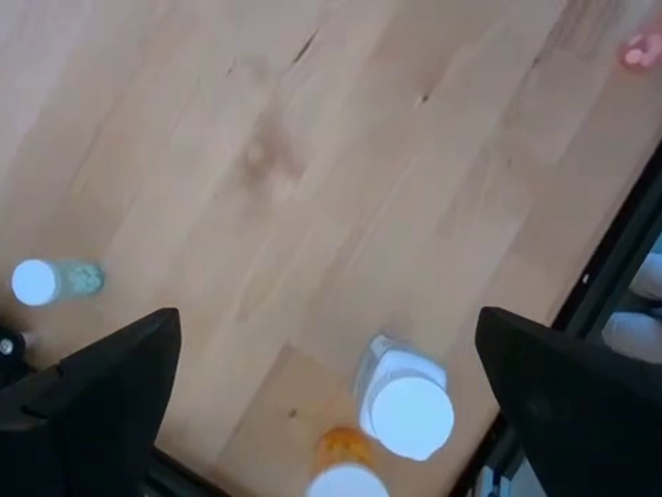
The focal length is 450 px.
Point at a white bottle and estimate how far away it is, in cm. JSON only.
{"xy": [407, 413], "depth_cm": 21.4}
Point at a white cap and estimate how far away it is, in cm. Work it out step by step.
Location: (33, 282)
Endpoints: (11, 283), (58, 283)
Apparent size = 58 - 11 = 47 px
Actual size ~ 2.7 cm
Depth = focal length * actual size / apparent size = 450 * 2.7 / 47 = 25.9 cm
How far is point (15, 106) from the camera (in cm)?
32.1
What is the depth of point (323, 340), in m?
0.301
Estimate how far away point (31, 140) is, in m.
0.320
